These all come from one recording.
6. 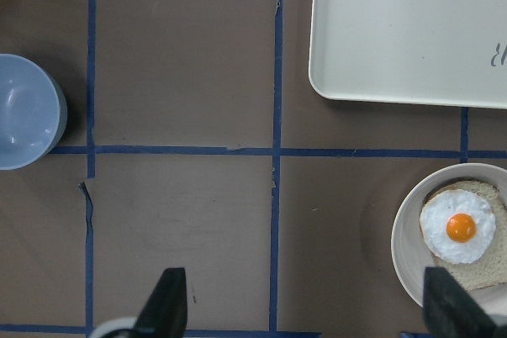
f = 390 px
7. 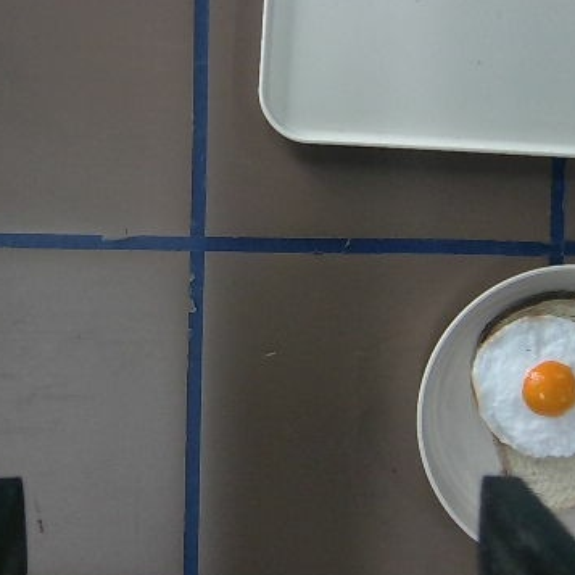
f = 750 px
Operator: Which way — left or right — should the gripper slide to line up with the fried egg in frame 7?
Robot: Right
